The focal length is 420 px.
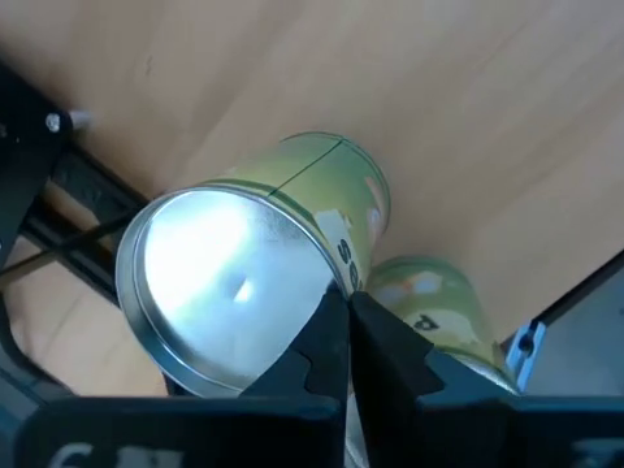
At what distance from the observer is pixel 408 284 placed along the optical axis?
198 millimetres

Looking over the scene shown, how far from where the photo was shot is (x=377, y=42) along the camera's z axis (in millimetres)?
203

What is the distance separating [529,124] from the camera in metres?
0.202

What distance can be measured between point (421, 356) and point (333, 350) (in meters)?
0.015

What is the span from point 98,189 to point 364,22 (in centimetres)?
17.8

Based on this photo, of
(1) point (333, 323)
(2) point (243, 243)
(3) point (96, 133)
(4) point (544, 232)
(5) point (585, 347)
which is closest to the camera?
(1) point (333, 323)

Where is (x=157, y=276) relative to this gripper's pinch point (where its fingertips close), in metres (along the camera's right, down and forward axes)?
(-0.059, -0.006, 0.028)

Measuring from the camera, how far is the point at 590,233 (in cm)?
21.2

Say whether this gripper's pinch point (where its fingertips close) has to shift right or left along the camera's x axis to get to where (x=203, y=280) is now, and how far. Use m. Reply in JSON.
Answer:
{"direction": "left", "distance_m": 0.044}

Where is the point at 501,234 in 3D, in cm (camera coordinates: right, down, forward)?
(9.8, 0.0, 22.1)

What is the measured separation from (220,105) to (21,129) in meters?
0.121

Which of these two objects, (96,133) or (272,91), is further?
(96,133)

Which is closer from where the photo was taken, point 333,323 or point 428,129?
point 333,323

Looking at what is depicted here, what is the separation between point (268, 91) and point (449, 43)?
0.298 ft

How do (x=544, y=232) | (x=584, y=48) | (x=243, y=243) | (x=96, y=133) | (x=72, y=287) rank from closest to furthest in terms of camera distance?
(x=243, y=243) < (x=584, y=48) < (x=544, y=232) < (x=96, y=133) < (x=72, y=287)

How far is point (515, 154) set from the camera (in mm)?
208

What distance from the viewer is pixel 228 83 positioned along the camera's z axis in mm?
223

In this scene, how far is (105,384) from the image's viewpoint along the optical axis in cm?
35.3

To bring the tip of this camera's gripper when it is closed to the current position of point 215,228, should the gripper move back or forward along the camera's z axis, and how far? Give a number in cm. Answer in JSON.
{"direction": "forward", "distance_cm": 2.4}

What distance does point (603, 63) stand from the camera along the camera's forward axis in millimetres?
189

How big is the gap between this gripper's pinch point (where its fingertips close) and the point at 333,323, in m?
0.026

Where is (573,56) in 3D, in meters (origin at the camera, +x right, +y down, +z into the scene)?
(0.117, -0.079, 0.190)

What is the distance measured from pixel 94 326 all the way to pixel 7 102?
18.1 cm

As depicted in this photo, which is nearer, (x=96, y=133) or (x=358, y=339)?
(x=358, y=339)

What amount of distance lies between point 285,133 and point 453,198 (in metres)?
0.094

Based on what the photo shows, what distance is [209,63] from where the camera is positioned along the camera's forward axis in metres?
0.221

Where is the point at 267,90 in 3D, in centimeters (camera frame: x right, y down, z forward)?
(-2.4, -7.5, 22.0)
